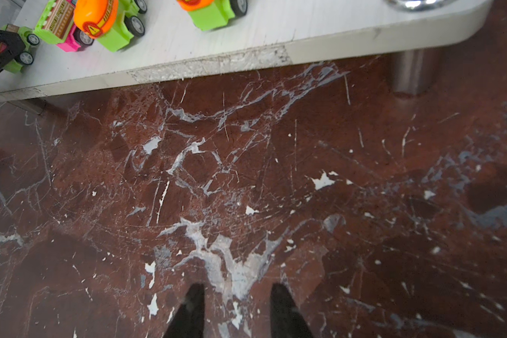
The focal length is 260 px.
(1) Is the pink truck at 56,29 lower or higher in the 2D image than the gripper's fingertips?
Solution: higher
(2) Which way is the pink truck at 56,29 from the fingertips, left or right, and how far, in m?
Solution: left 0.136 metres
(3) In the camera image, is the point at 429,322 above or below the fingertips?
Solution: below
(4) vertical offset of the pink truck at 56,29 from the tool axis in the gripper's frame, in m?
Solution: up 0.074 metres
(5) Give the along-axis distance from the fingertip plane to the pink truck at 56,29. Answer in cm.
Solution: 16.0 centimetres
